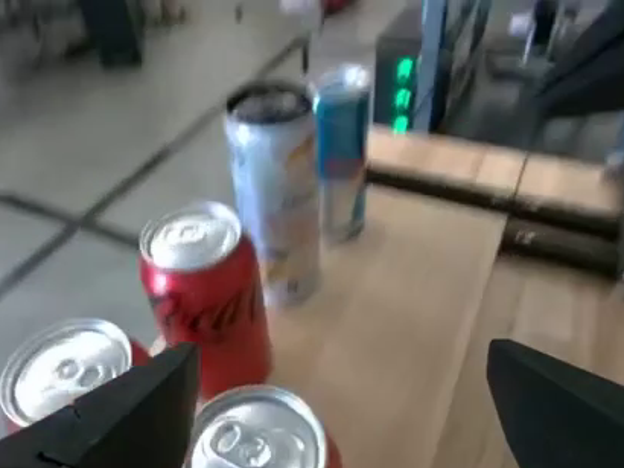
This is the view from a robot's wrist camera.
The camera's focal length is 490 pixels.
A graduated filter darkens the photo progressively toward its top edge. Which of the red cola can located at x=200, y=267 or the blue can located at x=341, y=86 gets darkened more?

The blue can.

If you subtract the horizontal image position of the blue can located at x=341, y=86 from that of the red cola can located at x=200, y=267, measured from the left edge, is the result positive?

No.

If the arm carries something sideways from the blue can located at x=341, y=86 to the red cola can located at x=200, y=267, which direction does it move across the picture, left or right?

Left.

